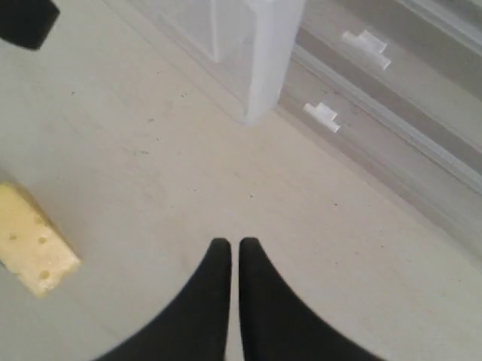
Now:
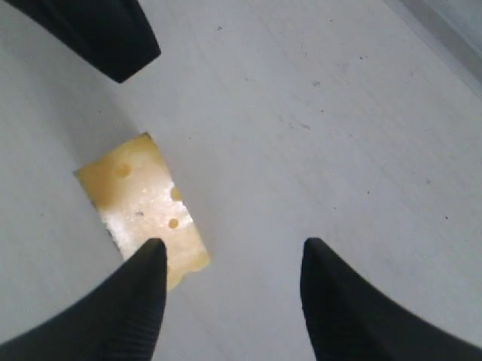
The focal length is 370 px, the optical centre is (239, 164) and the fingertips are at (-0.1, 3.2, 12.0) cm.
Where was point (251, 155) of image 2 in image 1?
[106, 181]
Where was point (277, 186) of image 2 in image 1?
[128, 199]
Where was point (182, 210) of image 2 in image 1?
[47, 229]
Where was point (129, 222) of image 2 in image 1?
[6, 245]
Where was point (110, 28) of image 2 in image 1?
out of view
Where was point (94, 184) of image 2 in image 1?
out of view
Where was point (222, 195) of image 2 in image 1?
[87, 215]
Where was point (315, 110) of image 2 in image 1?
[152, 140]
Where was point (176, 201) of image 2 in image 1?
[40, 225]
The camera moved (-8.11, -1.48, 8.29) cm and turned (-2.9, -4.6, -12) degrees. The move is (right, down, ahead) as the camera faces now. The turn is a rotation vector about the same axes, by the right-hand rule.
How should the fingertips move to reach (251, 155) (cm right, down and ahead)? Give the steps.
Same point in image 1: (106, 181)
Lens distortion: small
Without the rotation = (106, 181) rotated by (2.9, 4.6, 12) degrees = (140, 138)
Parallax in x = 140 − 251 = -111 px
Pixels from centre = 140 − 239 = -99 px
Depth = (focal length × move right − pixels from centre × move ahead) ÷ parallax = (370 × (-8.11) − (-99) × 8.29) ÷ (-111) = (-3000.7 − (-820.71)) ÷ (-111) = -2179.99 ÷ (-111) = 19.6 cm
Right of the camera = (x − centre x) × depth ÷ focal length = (251 − 239) × 19.6 ÷ 370 = 0.6 cm
Down from the camera = (y − centre y) × depth ÷ focal length = (155 − 164) × 19.6 ÷ 370 = -0.5 cm
From the fingertips = (right, down, depth) − fingertips = (0.6, -0.5, 19.6) − (-0.1, 3.2, 12.0) = (0.7, -3.7, 7.6) cm
Would the fingertips close on that exact spot? no
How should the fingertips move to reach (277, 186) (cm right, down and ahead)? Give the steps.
Same point in image 1: (128, 199)
Lens distortion: small
Without the rotation = (128, 199) rotated by (2.9, 4.6, 12) degrees = (157, 160)
Parallax in x = 157 − 277 = -120 px
Pixels from centre = 157 − 239 = -82 px
Depth = (focal length × move right − pixels from centre × move ahead) ÷ parallax = (370 × (-8.11) − (-82) × 8.29) ÷ (-120) = (-3000.7 − (-679.78)) ÷ (-120) = -2320.92 ÷ (-120) = 19.3 cm
Right of the camera = (x − centre x) × depth ÷ focal length = (277 − 239) × 19.3 ÷ 370 = 2.0 cm
Down from the camera = (y − centre y) × depth ÷ focal length = (186 − 164) × 19.3 ÷ 370 = 1.1 cm
From the fingertips = (right, down, depth) − fingertips = (2.0, 1.1, 19.3) − (-0.1, 3.2, 12.0) = (2.1, -2.1, 7.3) cm
Would the fingertips close on that exact spot? no
